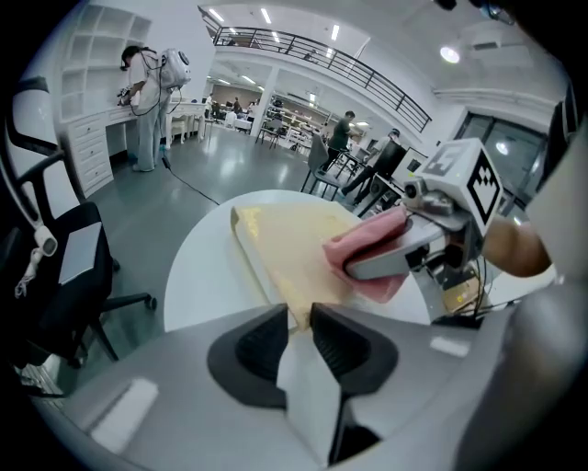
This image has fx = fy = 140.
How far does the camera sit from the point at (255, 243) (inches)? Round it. 6 in
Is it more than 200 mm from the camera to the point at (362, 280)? no
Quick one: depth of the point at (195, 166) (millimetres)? 1538 mm
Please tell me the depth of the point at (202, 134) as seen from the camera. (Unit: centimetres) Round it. 229 cm
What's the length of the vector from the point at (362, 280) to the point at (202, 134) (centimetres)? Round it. 380 cm
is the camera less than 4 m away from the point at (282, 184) yes
